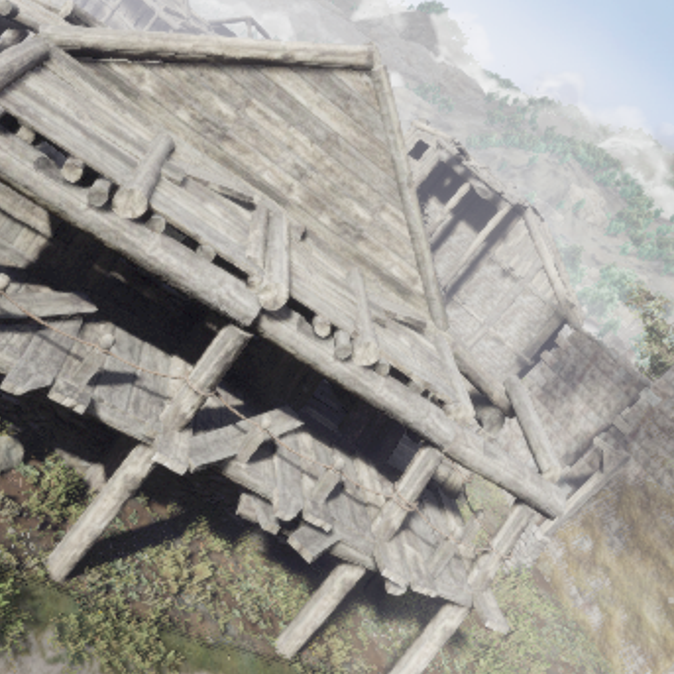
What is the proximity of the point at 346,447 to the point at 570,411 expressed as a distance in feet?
47.5

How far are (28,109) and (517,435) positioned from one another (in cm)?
2232

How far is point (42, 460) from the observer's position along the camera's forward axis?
11.3 meters

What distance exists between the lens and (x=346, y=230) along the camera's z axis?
1132cm

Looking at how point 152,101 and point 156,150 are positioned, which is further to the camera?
point 152,101

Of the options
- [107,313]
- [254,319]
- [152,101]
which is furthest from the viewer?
[107,313]

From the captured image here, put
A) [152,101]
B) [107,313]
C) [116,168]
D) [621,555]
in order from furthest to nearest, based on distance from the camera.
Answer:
[621,555] > [107,313] > [152,101] > [116,168]

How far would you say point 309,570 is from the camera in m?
14.2

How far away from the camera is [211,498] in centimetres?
1278

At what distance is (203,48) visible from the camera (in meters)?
9.45

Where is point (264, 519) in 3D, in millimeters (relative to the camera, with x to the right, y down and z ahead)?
(-1136, 2777, 10159)

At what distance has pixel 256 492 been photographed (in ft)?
33.3

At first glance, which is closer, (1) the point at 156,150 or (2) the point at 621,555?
(1) the point at 156,150

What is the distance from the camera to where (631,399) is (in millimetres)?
22891

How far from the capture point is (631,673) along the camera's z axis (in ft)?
61.3

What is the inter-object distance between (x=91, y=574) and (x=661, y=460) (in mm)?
17067

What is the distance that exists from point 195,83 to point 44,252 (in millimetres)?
3668

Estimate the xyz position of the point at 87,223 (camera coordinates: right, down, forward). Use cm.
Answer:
(-322, -151, 798)

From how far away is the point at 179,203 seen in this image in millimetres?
8717

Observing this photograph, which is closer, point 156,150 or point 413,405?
point 156,150

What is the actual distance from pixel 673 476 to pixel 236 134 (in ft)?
55.6

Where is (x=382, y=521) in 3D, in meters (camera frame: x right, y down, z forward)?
(0.77, 3.07, 11.12)

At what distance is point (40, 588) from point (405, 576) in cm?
553
